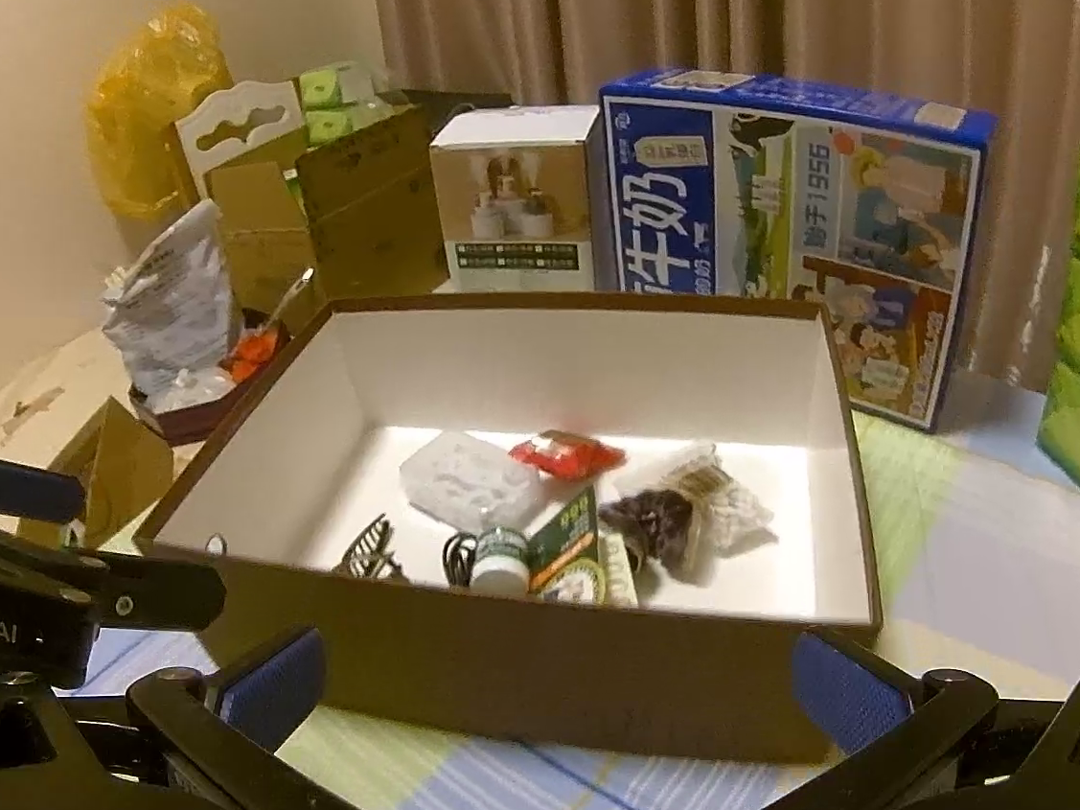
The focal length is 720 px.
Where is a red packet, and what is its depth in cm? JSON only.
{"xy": [565, 455], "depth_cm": 45.2}
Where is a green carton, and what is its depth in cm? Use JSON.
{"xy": [575, 549], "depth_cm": 37.0}
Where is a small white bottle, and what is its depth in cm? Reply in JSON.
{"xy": [503, 559], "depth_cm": 38.0}
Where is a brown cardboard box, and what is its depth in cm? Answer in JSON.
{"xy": [562, 688], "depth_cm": 29.6}
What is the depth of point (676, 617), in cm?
25.0
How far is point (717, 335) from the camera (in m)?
0.442
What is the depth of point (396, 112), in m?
1.305
